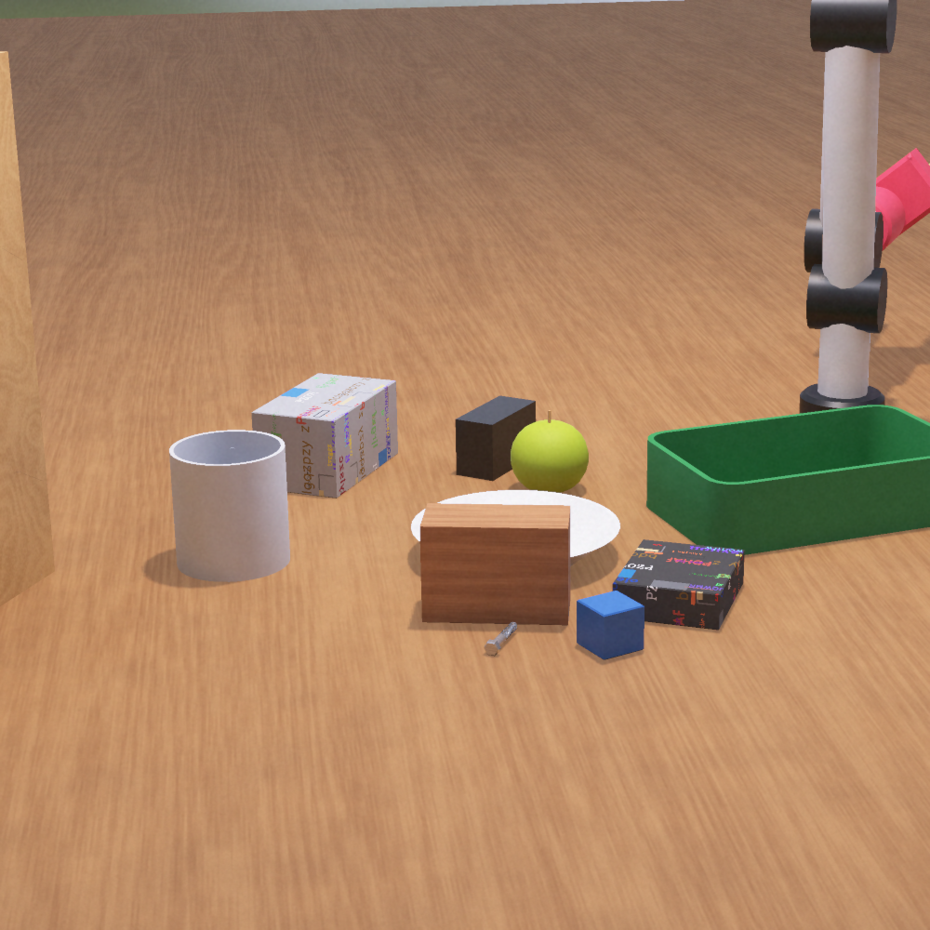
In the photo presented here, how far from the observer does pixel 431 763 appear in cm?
109.8

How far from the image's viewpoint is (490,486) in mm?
1557

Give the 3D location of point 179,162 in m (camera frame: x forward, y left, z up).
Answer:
(3.114, 0.468, 0.496)

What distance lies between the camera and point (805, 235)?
1668 millimetres

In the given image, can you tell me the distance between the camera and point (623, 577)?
1294mm

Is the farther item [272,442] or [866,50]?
[866,50]

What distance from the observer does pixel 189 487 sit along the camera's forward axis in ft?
4.442

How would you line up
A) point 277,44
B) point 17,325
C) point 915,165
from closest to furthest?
point 17,325, point 915,165, point 277,44

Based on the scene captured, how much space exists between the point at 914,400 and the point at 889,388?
44mm

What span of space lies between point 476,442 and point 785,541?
0.940ft

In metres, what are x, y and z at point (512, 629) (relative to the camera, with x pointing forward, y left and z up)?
(1.265, -0.032, -0.109)

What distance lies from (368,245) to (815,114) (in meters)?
1.339

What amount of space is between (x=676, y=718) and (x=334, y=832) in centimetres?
23.8

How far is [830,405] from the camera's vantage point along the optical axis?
164.8 centimetres

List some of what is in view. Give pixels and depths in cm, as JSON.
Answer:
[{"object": "bolt", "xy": [499, 640], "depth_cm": 124.6}, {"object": "block", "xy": [490, 436], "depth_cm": 155.9}]

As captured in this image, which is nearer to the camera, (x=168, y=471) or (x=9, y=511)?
(x=9, y=511)

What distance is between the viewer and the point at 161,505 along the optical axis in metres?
1.527

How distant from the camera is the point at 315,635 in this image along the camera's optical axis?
1275 millimetres
